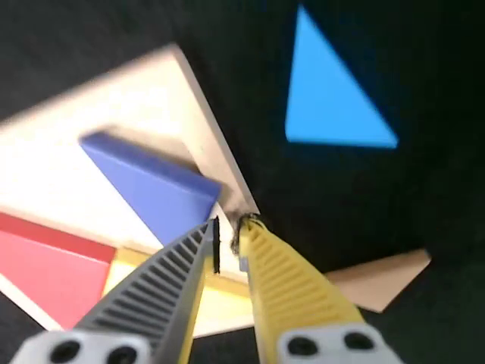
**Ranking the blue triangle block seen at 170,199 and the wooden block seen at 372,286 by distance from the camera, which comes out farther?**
Probably the wooden block.

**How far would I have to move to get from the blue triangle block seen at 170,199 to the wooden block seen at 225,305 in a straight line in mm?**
That's roughly 59 mm.

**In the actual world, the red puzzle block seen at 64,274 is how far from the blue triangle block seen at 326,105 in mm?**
About 121 mm, straight-line.

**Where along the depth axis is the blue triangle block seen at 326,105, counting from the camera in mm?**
The depth is 100 mm.

